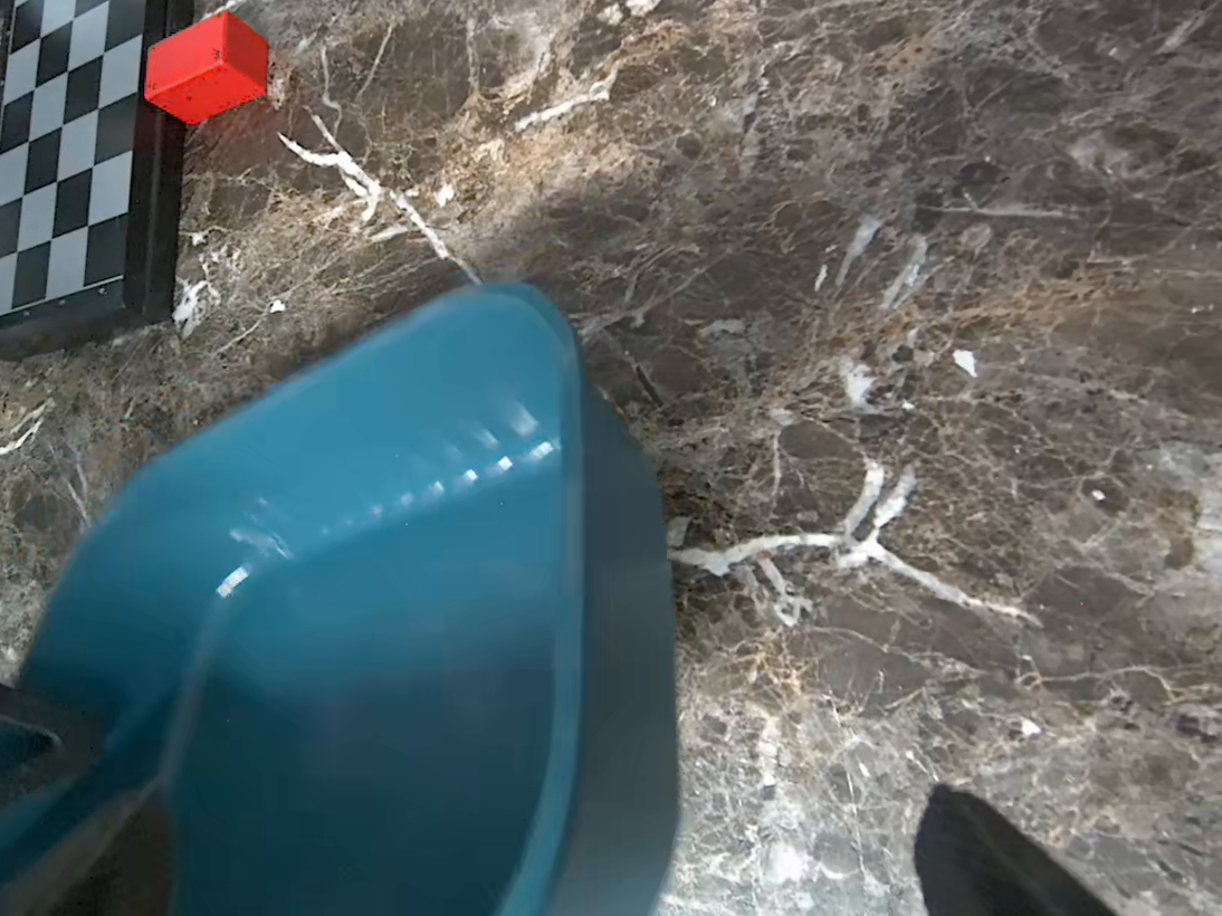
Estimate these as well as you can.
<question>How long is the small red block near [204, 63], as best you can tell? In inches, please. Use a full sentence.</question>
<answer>The longest side of the small red block near [204, 63] is approximately 2.7 in.</answer>
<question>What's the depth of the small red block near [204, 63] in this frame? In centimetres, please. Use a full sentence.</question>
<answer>In this image, the depth of the small red block near [204, 63] is roughly 37.4 cm.</answer>
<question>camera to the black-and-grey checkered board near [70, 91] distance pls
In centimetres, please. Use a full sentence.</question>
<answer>The black-and-grey checkered board near [70, 91] sits 42.4 cm from the camera.</answer>
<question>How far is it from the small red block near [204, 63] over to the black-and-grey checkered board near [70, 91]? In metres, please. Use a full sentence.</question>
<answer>The real-world distance between the small red block near [204, 63] and the black-and-grey checkered board near [70, 91] is approximately 0.111 m.</answer>
